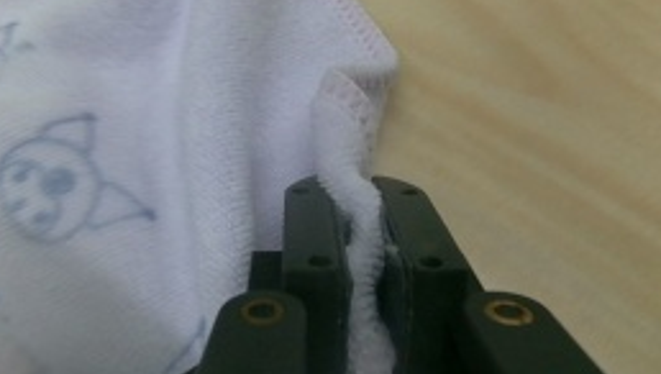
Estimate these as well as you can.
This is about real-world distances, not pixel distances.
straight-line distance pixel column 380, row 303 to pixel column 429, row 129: 0.053 meters
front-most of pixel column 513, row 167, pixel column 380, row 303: Pixel column 380, row 303
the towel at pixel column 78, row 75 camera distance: 0.124 meters
